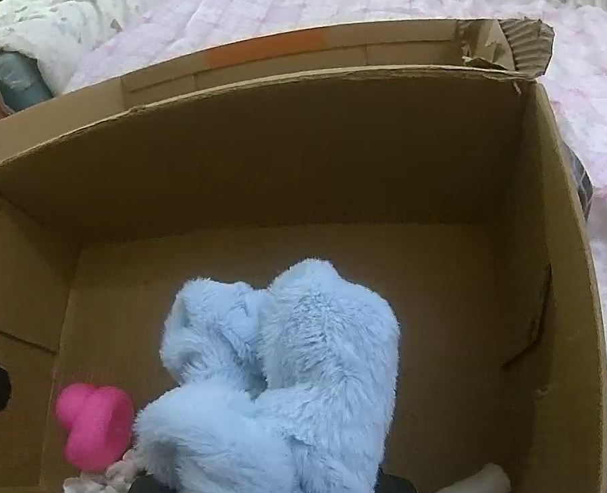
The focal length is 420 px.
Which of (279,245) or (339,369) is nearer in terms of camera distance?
(339,369)

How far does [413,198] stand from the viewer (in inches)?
7.98

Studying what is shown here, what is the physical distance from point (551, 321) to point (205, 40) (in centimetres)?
62.0

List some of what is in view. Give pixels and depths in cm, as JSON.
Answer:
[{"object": "pink rubber duck", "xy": [94, 423], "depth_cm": 17.8}, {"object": "open cardboard box", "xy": [568, 274], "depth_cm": 10.6}, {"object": "fluffy light-blue plush", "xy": [283, 430], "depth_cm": 7.5}, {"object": "pale scrunchie", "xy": [92, 488], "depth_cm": 16.0}]

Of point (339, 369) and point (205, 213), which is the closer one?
point (339, 369)

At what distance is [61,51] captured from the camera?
458 mm

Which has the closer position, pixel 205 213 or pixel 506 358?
pixel 506 358

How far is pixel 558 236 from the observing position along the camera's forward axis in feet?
0.378

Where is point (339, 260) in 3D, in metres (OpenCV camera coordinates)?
(0.019, 0.007, 0.222)

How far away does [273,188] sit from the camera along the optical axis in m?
0.208

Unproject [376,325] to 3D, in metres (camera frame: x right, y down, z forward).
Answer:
(0.016, 0.017, 0.089)

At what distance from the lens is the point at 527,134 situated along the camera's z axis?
139 millimetres

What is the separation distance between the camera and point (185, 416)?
0.245ft

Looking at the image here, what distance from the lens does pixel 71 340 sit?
0.790 ft

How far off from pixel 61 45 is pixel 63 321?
0.433 meters

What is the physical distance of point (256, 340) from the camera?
104 mm

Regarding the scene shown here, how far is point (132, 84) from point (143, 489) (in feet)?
1.151

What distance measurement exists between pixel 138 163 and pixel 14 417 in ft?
0.559
